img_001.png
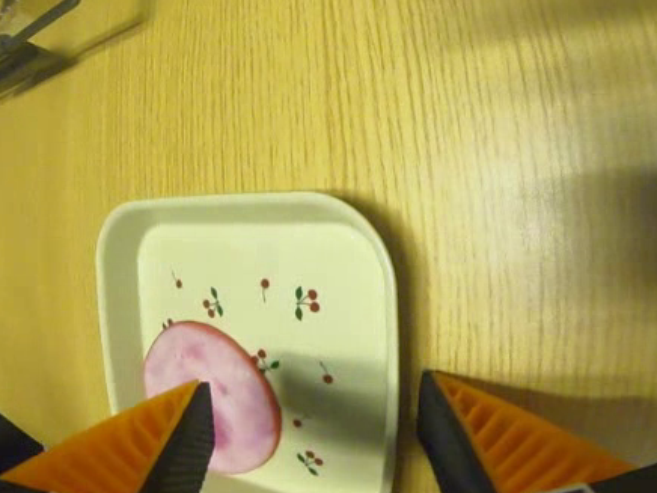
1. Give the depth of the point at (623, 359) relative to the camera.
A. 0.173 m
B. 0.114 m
B
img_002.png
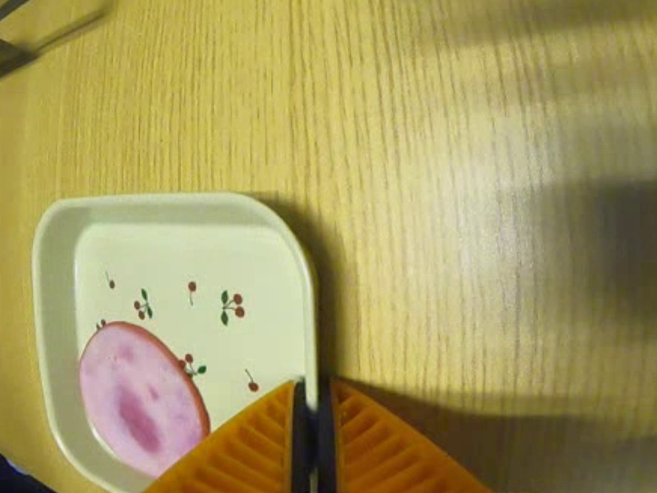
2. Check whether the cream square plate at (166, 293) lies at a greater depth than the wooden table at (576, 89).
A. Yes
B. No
A
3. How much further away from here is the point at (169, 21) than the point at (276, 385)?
0.024 m
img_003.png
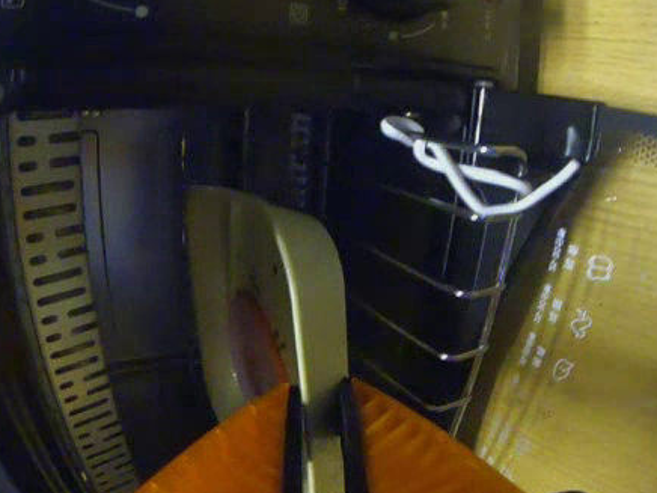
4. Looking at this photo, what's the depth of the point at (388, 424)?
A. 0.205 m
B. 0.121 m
B
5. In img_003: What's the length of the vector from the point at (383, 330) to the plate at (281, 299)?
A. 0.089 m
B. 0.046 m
B
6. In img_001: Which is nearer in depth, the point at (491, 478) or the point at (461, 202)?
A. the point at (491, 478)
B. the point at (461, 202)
A
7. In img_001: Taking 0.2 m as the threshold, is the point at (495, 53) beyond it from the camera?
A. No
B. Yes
A
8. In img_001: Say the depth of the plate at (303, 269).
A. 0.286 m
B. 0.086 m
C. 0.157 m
C
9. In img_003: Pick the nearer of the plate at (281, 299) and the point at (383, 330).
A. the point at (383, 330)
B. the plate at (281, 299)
B
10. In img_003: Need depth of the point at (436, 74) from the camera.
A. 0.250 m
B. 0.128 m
B
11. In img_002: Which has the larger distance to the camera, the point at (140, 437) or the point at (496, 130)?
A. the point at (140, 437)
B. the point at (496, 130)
A
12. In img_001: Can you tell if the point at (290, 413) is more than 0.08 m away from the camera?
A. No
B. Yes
B
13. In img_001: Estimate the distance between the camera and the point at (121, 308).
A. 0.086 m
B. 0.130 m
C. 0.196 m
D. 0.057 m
C
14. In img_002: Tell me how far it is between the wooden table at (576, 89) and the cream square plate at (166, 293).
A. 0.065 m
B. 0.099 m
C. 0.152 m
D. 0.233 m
C
